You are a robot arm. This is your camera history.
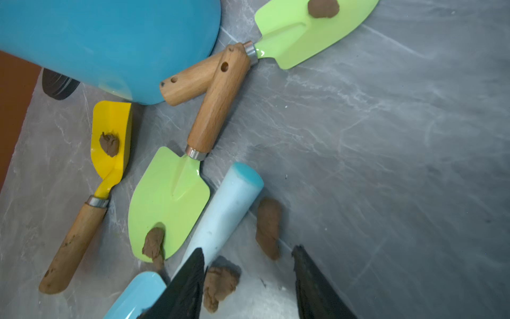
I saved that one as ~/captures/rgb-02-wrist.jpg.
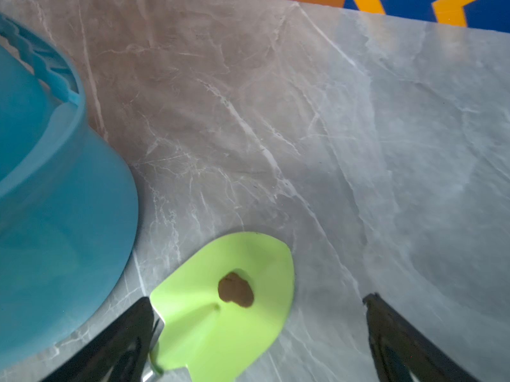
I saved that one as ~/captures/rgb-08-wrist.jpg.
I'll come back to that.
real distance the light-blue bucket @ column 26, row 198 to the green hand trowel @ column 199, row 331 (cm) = 12.0
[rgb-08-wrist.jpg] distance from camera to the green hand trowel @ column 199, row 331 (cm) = 14.6
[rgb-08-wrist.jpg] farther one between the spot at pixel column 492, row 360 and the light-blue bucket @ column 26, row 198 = spot at pixel column 492, row 360
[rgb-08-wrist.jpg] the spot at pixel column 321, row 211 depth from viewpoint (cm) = 16.5
